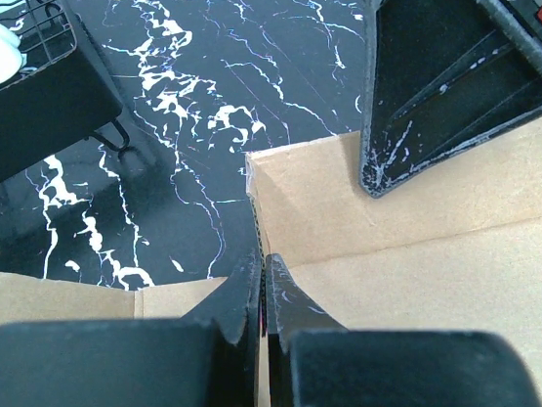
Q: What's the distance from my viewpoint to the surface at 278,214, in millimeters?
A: about 180 mm
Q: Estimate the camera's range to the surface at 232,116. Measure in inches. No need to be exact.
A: about 11 in
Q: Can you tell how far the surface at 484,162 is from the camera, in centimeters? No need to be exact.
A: about 18 cm
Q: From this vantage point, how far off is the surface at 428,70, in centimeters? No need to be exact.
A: about 13 cm
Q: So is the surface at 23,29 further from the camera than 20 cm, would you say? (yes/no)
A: yes
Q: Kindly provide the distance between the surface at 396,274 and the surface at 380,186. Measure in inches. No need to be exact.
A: about 2 in
